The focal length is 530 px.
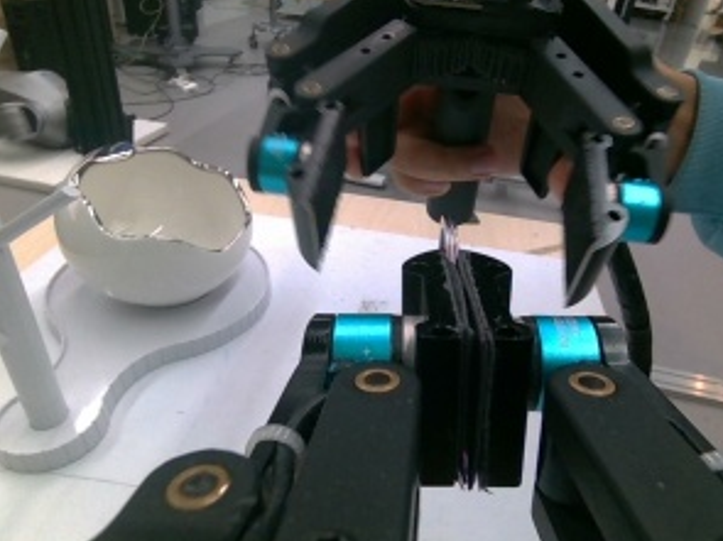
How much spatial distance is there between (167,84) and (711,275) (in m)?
3.018

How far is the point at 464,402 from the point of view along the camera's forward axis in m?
0.081

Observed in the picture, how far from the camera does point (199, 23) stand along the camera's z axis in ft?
13.864

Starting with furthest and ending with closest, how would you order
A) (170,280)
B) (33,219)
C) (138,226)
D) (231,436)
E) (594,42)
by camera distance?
(138,226) > (170,280) > (231,436) > (33,219) > (594,42)

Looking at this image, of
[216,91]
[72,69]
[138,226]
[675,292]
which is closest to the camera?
[138,226]

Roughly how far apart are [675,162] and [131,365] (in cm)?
34.6

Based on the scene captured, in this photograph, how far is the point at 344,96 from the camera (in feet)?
0.534

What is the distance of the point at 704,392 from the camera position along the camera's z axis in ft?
4.426

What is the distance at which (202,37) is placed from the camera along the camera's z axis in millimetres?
4048

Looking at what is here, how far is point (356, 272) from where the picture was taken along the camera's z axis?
50.2 cm

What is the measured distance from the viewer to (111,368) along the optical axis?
36.1 centimetres

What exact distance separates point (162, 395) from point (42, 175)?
204.1cm

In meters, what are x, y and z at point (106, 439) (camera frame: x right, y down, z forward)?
(-0.153, 0.102, 0.332)

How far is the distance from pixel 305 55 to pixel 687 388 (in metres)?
1.539

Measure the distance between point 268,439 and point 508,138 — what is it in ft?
0.621

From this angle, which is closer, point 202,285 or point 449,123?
point 449,123

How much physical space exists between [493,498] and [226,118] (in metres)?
2.799

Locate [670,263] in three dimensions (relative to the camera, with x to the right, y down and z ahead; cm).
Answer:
(117.8, -2.8, 194.1)

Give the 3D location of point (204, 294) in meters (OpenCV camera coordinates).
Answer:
(-0.124, 0.020, 0.434)

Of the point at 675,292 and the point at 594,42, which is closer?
the point at 594,42

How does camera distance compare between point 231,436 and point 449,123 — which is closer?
point 449,123

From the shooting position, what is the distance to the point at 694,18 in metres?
4.231

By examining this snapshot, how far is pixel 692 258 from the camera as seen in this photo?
1989 mm
